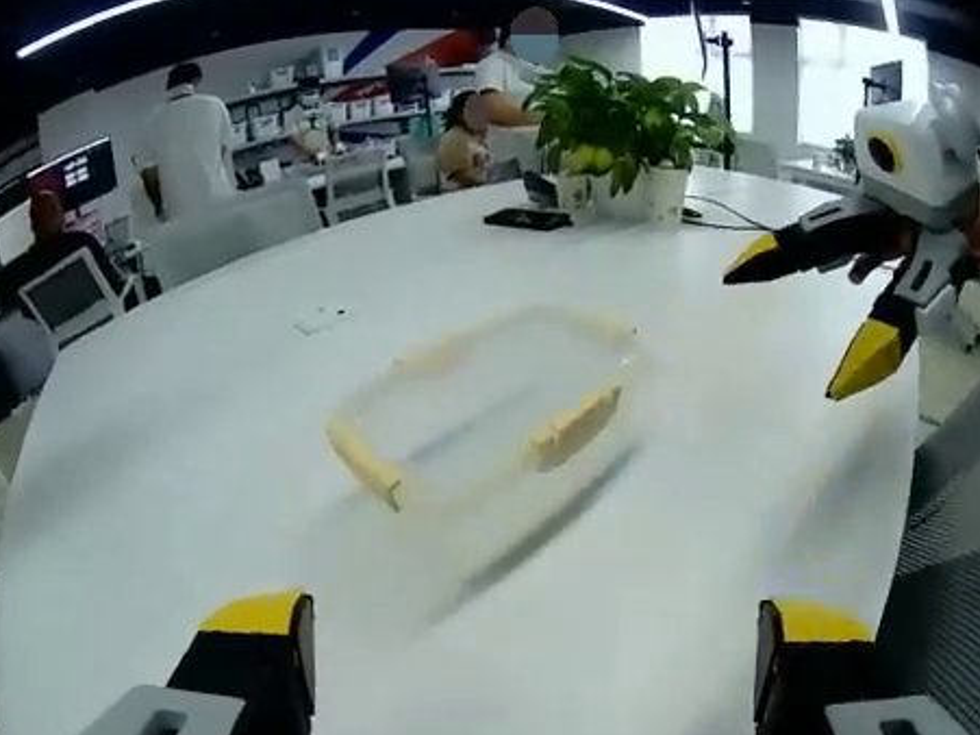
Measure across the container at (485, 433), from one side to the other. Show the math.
Physical size ≈ 13.5 cm
Edges: (446, 337), (566, 510)
Size in the image = sqrt((566 - 446)^2 + (510 - 337)^2) = 211 px
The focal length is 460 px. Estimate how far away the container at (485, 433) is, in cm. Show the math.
Depth = focal length * physical size / size in the image = 460 * 13.5 / 211 = 29.4 cm
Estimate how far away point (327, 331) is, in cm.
47.8
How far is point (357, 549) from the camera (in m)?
0.235
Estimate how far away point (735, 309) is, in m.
0.481
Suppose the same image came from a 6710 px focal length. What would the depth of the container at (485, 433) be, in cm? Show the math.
Depth = focal length * physical size / size in the image = 6710 * 13.5 / 211 = 429.3 cm
